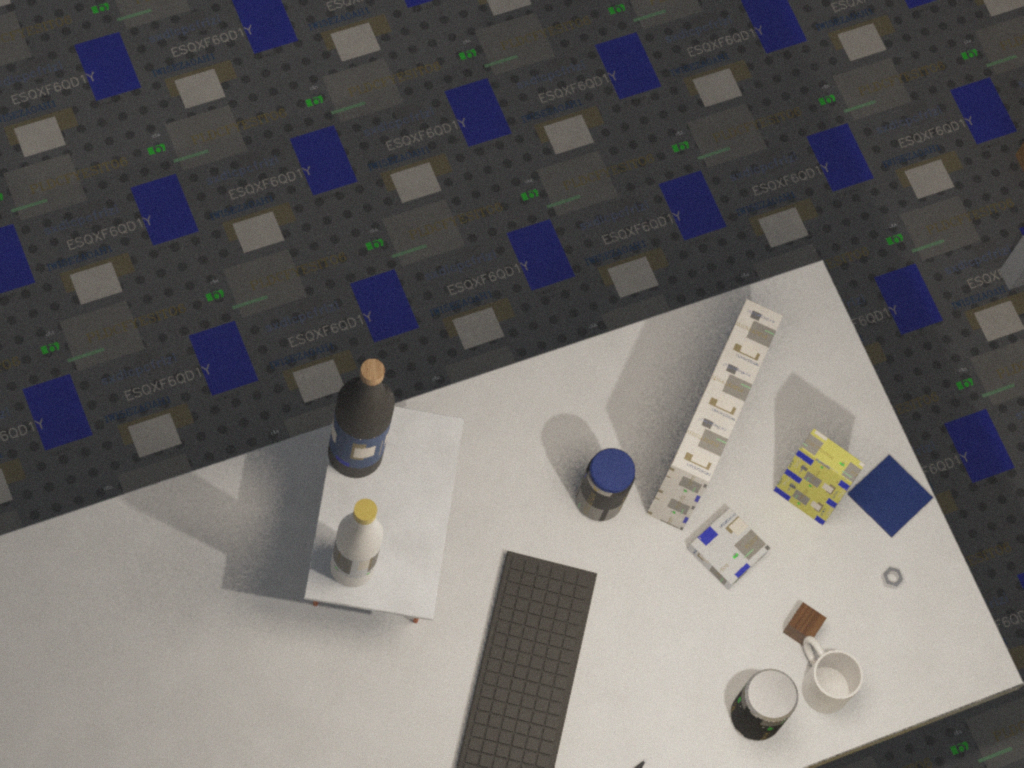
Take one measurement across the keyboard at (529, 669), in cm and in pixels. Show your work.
True size ≈ 12.8 cm
Edge pixels: (482, 659), (573, 680)
Size in pixels = √((573 - 482)² + (680 - 659)²) = 93 px
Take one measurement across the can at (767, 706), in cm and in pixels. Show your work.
True size ≈ 7.2 cm
Edge pixels: (742, 688), (785, 720)
Size in pixels = √((785 - 742)² + (720 - 688)²) = 54 px
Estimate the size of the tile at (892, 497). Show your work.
True size ≈ 8.7 cm
Edge pixels: (869, 474), (912, 517)
Size in pixels = √((912 - 869)² + (517 - 474)²) = 61 px
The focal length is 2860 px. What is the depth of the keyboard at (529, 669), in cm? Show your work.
Depth = focal length · true size / size in pixels = 2860 · 12.8 / 93 = 393.6 cm
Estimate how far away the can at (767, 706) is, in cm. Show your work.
Depth = focal length · true size / size in pixels = 2860 · 7.2 / 54 = 381.3 cm
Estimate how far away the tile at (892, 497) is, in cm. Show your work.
Depth = focal length · true size / size in pixels = 2860 · 8.7 / 61 = 407.9 cm
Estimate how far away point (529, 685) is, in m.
3.92
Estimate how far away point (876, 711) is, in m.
3.99
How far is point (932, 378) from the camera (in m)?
5.22
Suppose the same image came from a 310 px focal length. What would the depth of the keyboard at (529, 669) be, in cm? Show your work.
Depth = focal length · true size / size in pixels = 310 · 12.8 / 93 = 42.7 cm
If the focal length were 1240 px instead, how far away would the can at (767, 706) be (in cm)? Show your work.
Depth = focal length · true size / size in pixels = 1240 · 7.2 / 54 = 165.3 cm
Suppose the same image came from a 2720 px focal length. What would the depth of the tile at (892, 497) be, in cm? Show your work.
Depth = focal length · true size / size in pixels = 2720 · 8.7 / 61 = 387.9 cm
